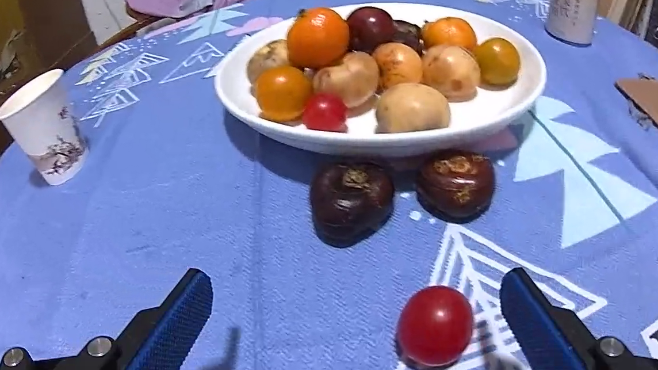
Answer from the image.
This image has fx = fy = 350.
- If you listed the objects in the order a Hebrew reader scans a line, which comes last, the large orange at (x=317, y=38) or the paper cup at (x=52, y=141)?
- the paper cup
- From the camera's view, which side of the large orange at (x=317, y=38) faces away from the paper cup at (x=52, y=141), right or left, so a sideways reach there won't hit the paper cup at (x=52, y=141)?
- right
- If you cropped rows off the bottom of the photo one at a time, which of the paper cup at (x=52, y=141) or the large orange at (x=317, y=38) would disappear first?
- the paper cup
